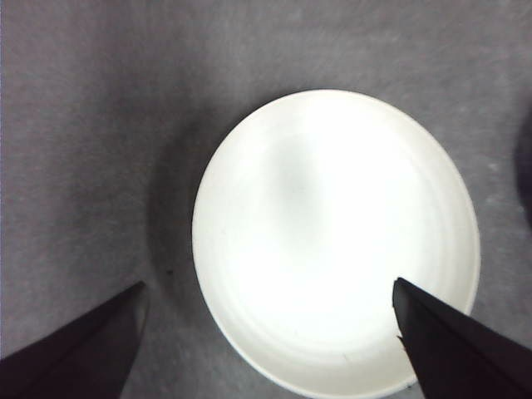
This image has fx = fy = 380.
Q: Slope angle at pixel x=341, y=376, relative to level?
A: 52 deg.
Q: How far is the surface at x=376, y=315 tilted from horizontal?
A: 4 deg.
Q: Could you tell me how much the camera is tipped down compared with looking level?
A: 73 deg.
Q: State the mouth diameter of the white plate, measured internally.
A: 19.4 cm.
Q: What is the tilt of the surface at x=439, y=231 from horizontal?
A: 33 deg.
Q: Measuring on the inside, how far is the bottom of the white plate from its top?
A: 2.3 cm.
